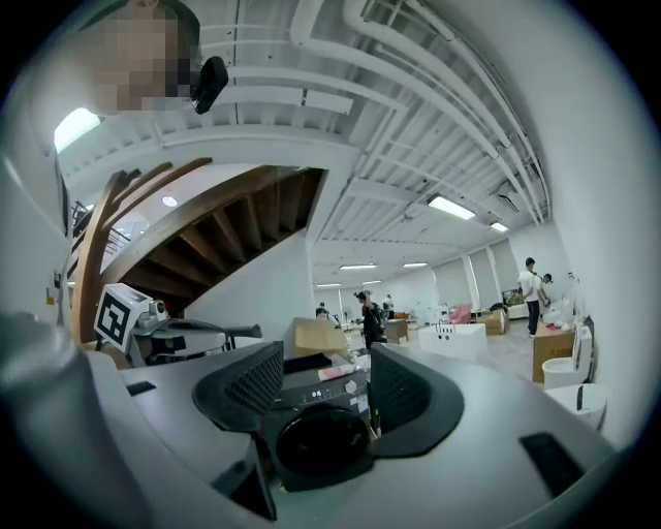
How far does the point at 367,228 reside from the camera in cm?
293.4

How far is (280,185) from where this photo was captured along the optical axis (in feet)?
4.45

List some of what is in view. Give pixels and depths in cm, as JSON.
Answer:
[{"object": "dial", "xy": [352, 385], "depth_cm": 70.7}]

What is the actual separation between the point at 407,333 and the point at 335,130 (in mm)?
5500

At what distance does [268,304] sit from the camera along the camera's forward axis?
1.99 metres

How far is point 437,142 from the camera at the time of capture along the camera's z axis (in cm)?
112.5

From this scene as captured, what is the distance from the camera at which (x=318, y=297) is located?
6.28 meters

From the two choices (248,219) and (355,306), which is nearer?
(248,219)

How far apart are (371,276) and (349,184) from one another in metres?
4.66

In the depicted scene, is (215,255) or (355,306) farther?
(355,306)

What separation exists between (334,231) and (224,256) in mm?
1916

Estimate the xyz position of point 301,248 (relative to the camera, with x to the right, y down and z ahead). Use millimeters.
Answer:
(-430, -243, 2371)

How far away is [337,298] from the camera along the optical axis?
648.1cm

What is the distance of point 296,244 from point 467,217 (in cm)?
276.5

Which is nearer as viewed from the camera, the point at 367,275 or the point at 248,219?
the point at 248,219

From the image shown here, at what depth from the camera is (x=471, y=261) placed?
4321 millimetres

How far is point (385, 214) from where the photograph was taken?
8.054 feet

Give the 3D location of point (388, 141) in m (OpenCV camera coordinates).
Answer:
(0.541, -1.115, 1.144)
